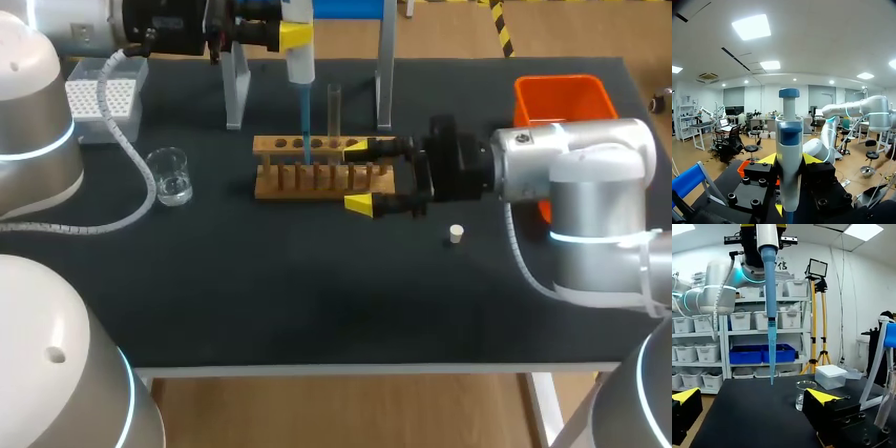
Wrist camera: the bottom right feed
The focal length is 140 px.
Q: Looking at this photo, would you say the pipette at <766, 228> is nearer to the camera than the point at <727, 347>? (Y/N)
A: Y
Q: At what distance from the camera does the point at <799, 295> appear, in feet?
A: 6.2 ft or so.
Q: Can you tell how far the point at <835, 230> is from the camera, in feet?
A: I'd say 6.3 ft.
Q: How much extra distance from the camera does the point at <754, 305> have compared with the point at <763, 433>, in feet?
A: The point at <754, 305> is 6.2 ft farther back.
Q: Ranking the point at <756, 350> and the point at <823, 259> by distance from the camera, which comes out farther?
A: The point at <823, 259> sits farther back.
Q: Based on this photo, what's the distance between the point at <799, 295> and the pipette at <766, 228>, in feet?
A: They're about 6.0 ft apart.
